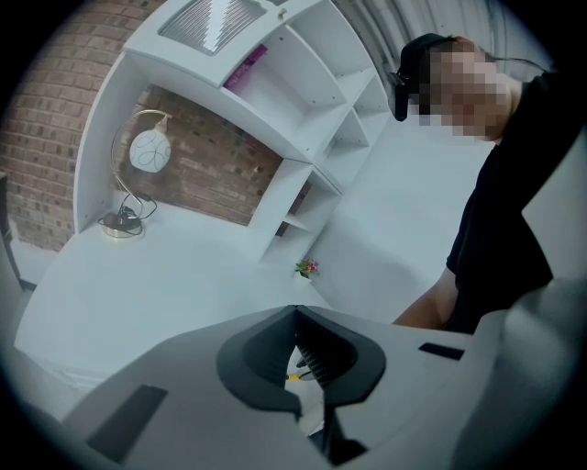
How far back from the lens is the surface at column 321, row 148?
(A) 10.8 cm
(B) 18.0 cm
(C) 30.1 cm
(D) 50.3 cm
D
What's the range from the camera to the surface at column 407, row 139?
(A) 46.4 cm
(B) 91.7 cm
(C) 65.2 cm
C
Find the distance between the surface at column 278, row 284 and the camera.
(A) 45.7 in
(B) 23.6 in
B
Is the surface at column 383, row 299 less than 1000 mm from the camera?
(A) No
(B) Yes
B
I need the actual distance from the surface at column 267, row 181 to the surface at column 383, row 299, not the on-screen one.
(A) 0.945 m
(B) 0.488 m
A
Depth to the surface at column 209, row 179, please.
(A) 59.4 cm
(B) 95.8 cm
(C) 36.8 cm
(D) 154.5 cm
A
